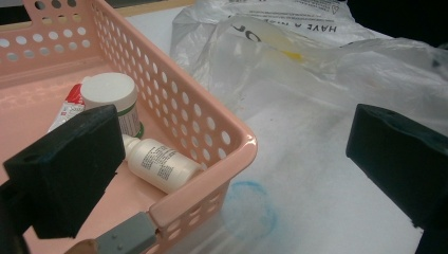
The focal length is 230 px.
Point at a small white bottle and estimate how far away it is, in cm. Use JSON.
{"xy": [161, 164], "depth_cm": 16.5}
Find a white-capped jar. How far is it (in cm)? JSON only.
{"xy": [111, 97], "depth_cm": 17.3}
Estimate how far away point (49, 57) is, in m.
0.27
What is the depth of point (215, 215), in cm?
17.3
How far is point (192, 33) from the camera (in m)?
0.37
